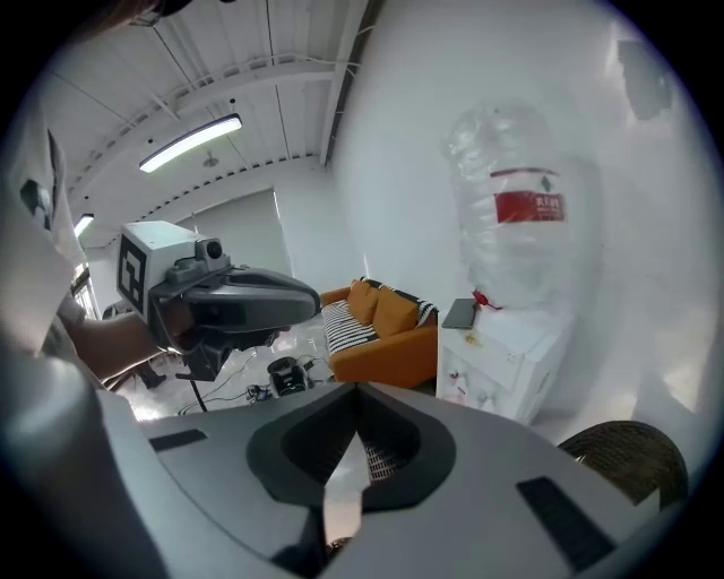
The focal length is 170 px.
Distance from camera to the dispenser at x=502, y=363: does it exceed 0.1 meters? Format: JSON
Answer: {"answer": true}
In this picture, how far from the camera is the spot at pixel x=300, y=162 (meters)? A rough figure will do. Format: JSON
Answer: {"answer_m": 2.46}
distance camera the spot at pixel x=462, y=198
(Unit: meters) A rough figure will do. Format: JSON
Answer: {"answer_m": 0.33}
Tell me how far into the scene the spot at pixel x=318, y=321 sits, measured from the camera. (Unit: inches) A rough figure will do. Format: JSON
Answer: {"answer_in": 109}
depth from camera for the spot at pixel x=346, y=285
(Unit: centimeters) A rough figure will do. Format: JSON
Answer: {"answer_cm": 296}
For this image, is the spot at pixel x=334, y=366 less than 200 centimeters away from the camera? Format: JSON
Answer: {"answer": true}
